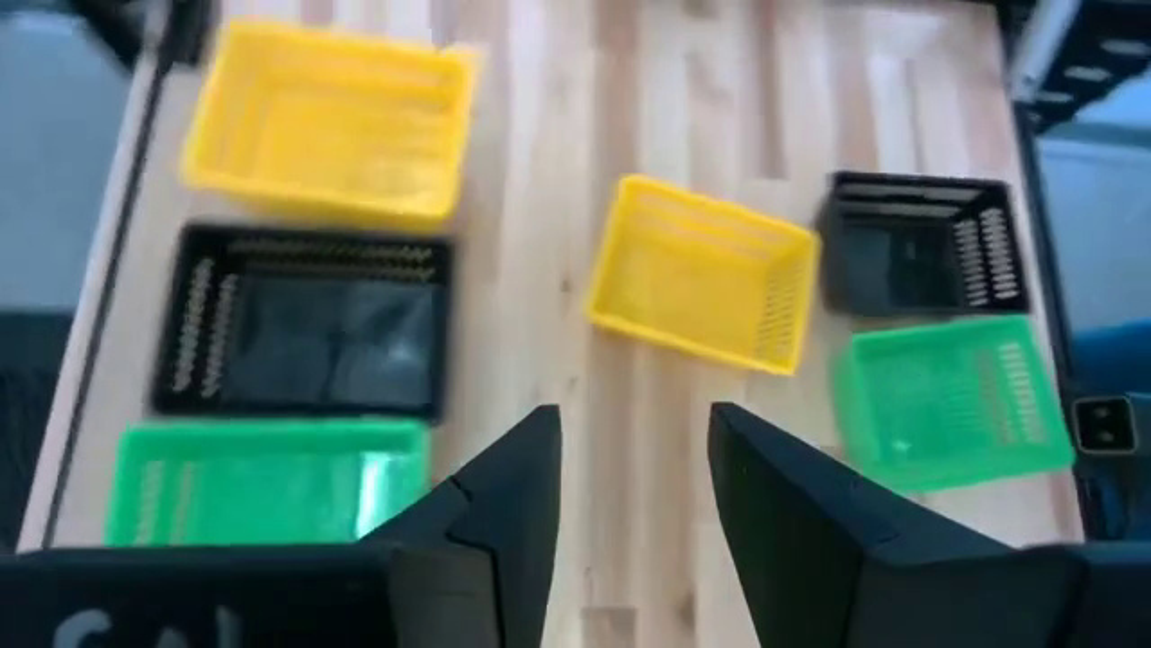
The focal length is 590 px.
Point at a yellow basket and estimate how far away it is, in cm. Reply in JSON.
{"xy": [333, 110], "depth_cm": 39.9}
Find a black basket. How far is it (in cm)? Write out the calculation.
Location: (921, 245)
Opposite edges: (923, 177), (923, 314)
Size in pixels = 314 − 177 = 137 px
Physical size ≈ 11.1 cm
Depth = focal length × physical size / size in pixels = 590 × 11.1 / 137 = 47.8 cm
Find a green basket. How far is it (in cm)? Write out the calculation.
Location: (948, 416)
Opposite edges: (838, 420), (1052, 390)
Size in pixels = √((1052 − 838)² + (420 − 390)²) = 216 px
Physical size ≈ 16.3 cm
Depth = focal length × physical size / size in pixels = 590 × 16.3 / 216 = 44.5 cm
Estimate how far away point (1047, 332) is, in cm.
49.9
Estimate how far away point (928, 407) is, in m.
0.467
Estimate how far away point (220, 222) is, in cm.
32.9
